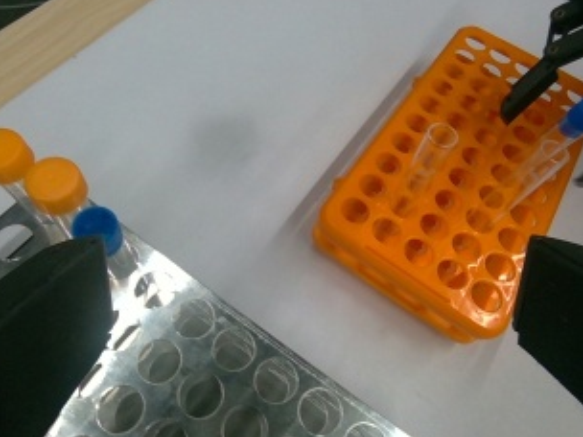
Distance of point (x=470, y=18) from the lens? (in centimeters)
43.9 cm.
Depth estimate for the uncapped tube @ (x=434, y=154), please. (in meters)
0.207 m.
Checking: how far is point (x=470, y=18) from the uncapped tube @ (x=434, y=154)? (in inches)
12.4 in.
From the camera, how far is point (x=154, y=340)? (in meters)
0.183 m.
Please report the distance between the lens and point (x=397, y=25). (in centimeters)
41.9 cm.
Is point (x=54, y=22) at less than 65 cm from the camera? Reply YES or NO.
YES.
